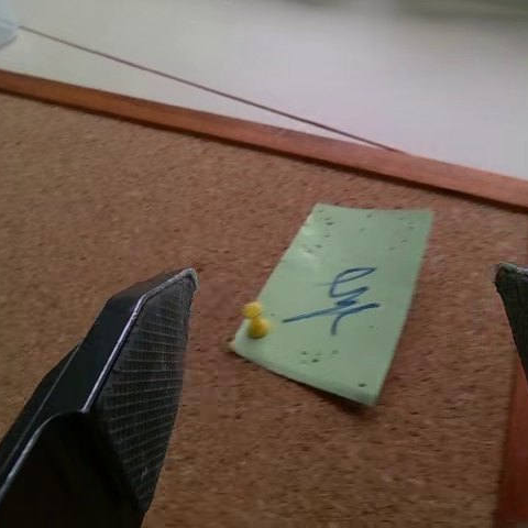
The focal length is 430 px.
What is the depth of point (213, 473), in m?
0.12
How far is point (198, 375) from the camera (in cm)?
14.3
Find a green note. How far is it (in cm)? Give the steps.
Pixel: (339, 290)
Opposite edges: (277, 266), (407, 311)
Apparent size = √((407 - 277)² + (311 - 266)²) = 138 px
Real size ≈ 5.2 cm
Depth = focal length × real size / apparent size = 430 × 5.2 / 138 = 16.2 cm
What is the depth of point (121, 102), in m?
0.25
